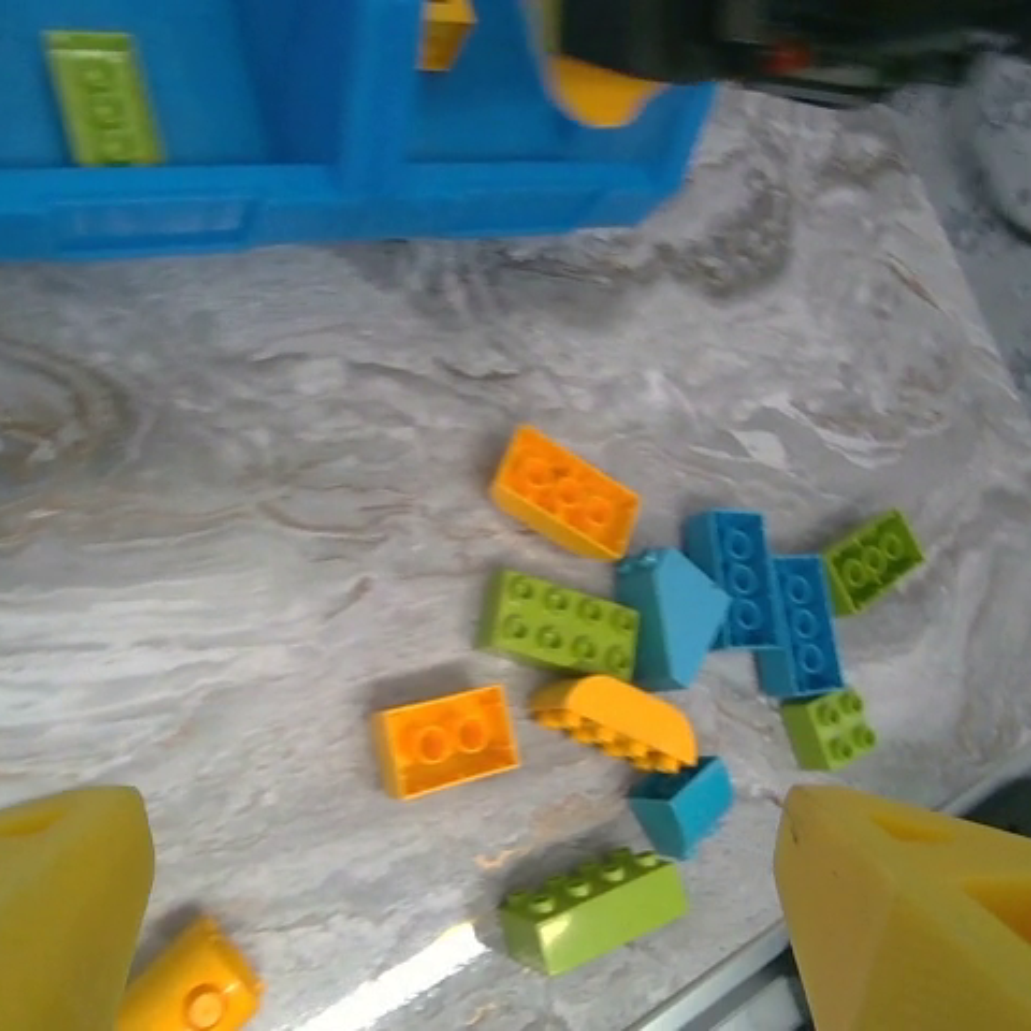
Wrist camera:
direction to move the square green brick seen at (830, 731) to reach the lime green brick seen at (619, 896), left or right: left
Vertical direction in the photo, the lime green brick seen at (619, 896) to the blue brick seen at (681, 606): up.
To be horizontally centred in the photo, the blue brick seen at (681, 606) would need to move left.
